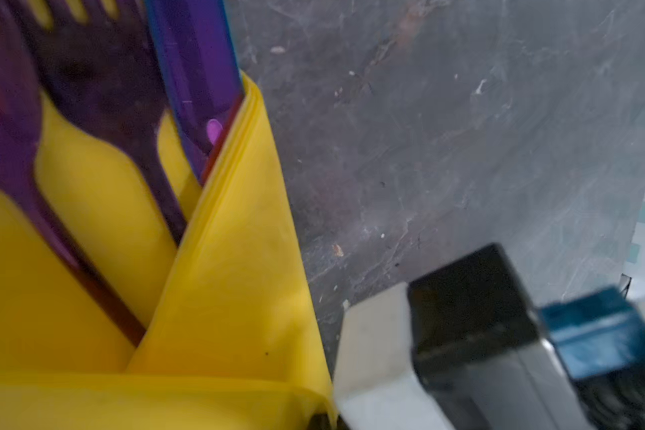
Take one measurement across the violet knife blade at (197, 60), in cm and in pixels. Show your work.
Actual span ≈ 1.8 cm
Edge pixels: (160, 70), (234, 52)
Span in the image = √((234 − 160)² + (70 − 52)²) = 76 px
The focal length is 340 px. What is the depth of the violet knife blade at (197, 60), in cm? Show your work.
Depth = focal length × actual span ÷ span in the image = 340 × 1.8 ÷ 76 = 8.1 cm
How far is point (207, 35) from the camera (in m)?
0.082
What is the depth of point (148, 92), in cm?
7.8
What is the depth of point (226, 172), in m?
0.089
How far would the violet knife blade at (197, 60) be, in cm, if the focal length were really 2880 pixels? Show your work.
Depth = focal length × actual span ÷ span in the image = 2880 × 1.8 ÷ 76 = 68.2 cm
